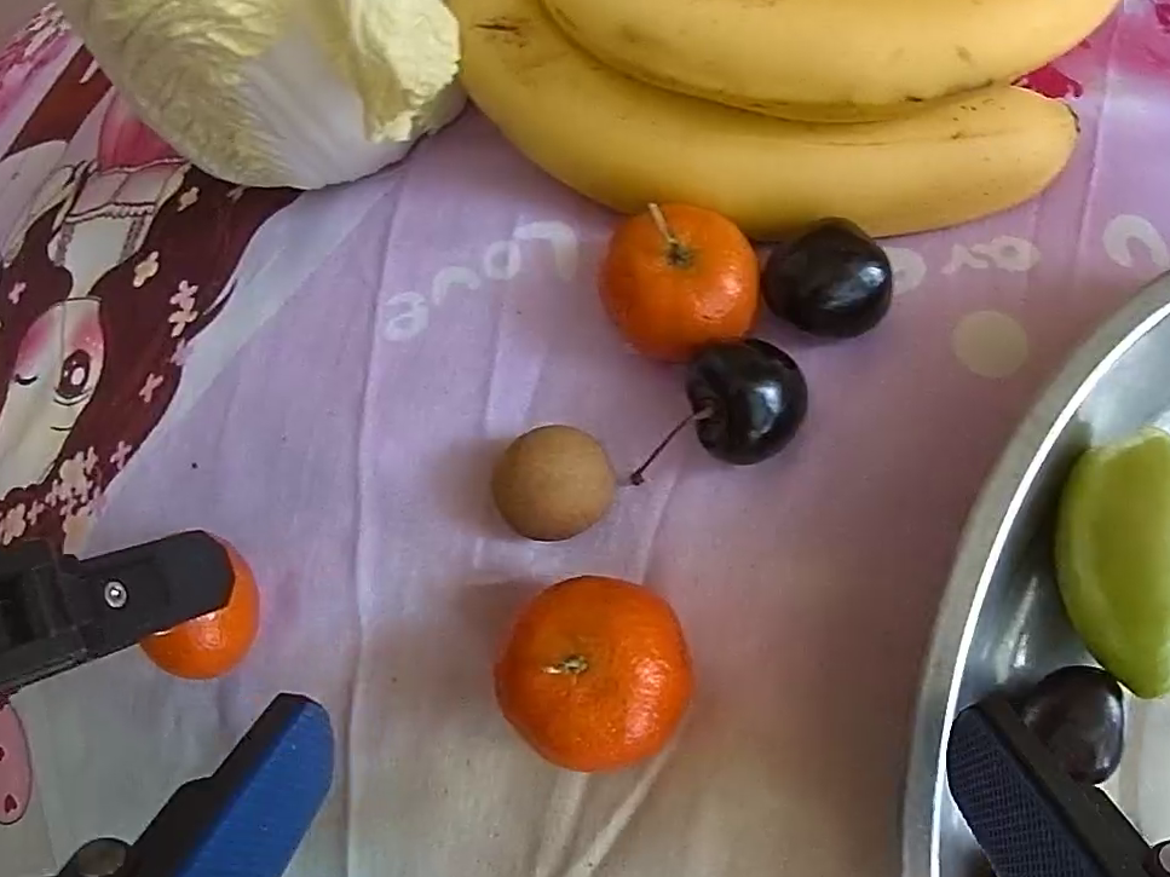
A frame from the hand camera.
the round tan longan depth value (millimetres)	156
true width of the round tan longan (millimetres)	26
